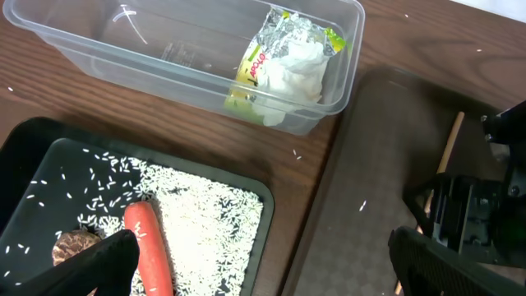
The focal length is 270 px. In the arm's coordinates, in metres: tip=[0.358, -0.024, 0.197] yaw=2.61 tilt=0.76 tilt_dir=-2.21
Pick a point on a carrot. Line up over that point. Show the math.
Carrot: pixel (141, 223)
Spot straight below the gripper: (243, 235)
Error right in the picture ≈ -0.099 m
Error up in the picture ≈ 0.010 m
Picture right, in the arm's axes = (cos(yaw), sin(yaw)) = (cos(2.61), sin(2.61)) = (-0.862, 0.507)
Picture up, in the arm's axes = (-sin(yaw), cos(yaw)) = (-0.507, -0.862)
Move = error right * picture right + error up * picture up = -0.099 * (-0.862, 0.507) + 0.010 * (-0.507, -0.862) = (0.080, -0.059) m
Goal = tip + move = (0.358, -0.024) + (0.080, -0.059) = (0.438, -0.083) m
Length of the move = sqrt(0.080^2 + (-0.059)^2) = 0.099 m
Lined up to begin with (within 0.02 m)? 0.099 >= 0.02, so no
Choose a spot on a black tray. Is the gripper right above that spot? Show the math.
Black tray: pixel (43, 154)
Spot straight below the gripper: (243, 235)
Error right in the picture ≈ -0.223 m
Error up in the picture ≈ 0.082 m
Picture right, in the arm's axes = (cos(yaw), sin(yaw)) = (cos(2.61), sin(2.61)) = (-0.862, 0.507)
Picture up, in the arm's axes = (-sin(yaw), cos(yaw)) = (-0.507, -0.862)
Move = error right * picture right + error up * picture up = -0.223 * (-0.862, 0.507) + 0.082 * (-0.507, -0.862) = (0.151, -0.184) m
Goal = tip + move = (0.358, -0.024) + (0.151, -0.184) = (0.509, -0.208) m
Length of the move = sqrt(0.151^2 + (-0.184)^2) = 0.238 m
Lined up (within 0.02 m)? 0.238 >= 0.02, so no
